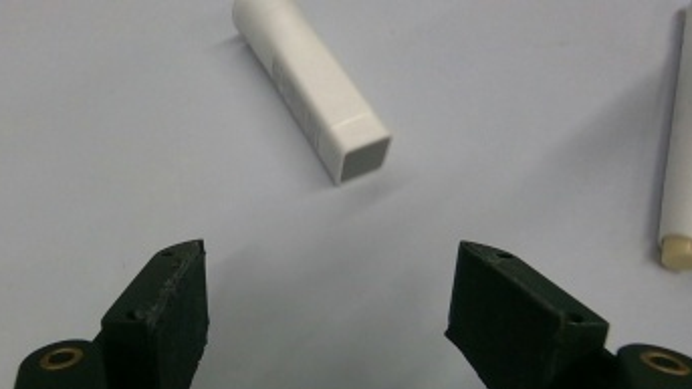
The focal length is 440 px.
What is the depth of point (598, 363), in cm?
6.8
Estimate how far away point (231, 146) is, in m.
0.170
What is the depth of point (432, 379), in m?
0.128
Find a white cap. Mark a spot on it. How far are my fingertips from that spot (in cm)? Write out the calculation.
Where the fingertips would meet: at (330, 271), depth ≈ 11.4 cm
White cap: at (311, 91), depth ≈ 15.6 cm
Ahead = object depth − fingertip depth = 15.6 − 11.4 = 4.2 cm
Right of the fingertips ≈ -0.3 cm
Down from the fingertips ≈ -6.1 cm
Total distance = √(ahead² + right² + down²) = √(4.2² + (-0.3)² + (-6.1)²) = 7.4 cm
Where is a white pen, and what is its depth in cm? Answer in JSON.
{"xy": [688, 150], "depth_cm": 15.3}
